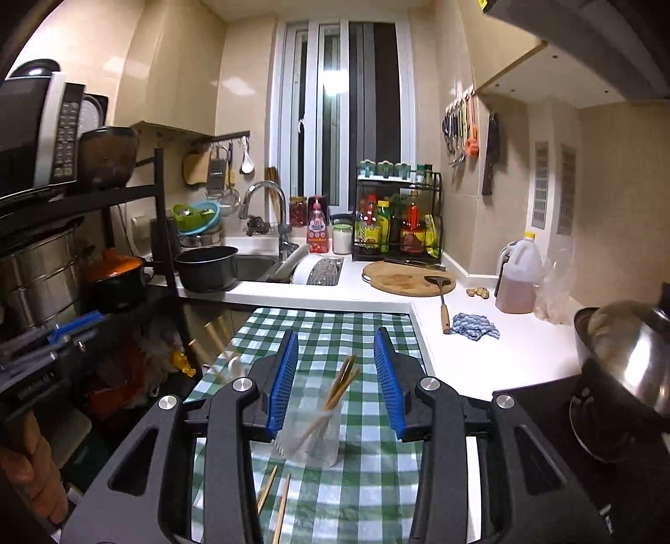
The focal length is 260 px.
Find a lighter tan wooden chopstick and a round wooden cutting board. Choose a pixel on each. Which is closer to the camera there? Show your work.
Lighter tan wooden chopstick: at (266, 490), depth ≈ 25.9 cm
Round wooden cutting board: at (403, 280), depth ≈ 86.4 cm
Comparison: 25.9 < 86.4
Answer: lighter tan wooden chopstick
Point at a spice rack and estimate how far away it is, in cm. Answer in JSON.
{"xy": [401, 191], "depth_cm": 117.2}
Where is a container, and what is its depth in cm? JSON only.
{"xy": [519, 278], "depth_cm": 61.2}
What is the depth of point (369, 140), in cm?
121.2
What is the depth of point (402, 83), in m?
1.060
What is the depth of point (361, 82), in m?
1.099
